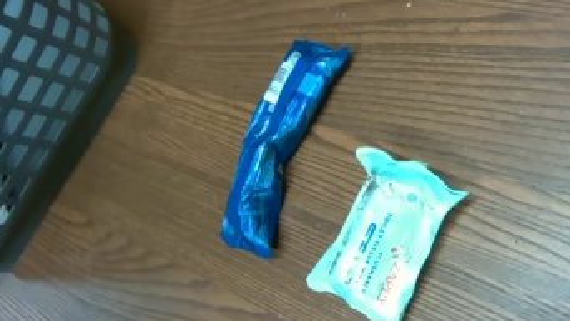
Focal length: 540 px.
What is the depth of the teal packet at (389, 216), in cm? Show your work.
Actual span ≈ 11.6 cm
Edges: (348, 303), (416, 162)
Span in the image = √((416 - 348)² + (303 - 162)²) = 157 px
Distance from the camera = focal length × actual span / span in the image = 540 × 11.6 / 157 = 39.9 cm
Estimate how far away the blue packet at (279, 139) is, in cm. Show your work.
Actual span ≈ 18.4 cm
Edges: (238, 247), (316, 44)
Span in the image = √((316 - 238)² + (247 - 44)²) = 217 px
Distance from the camera = focal length × actual span / span in the image = 540 × 18.4 / 217 = 45.8 cm
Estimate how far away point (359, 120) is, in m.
0.445
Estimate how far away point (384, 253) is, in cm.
38.8
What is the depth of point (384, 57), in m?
0.444
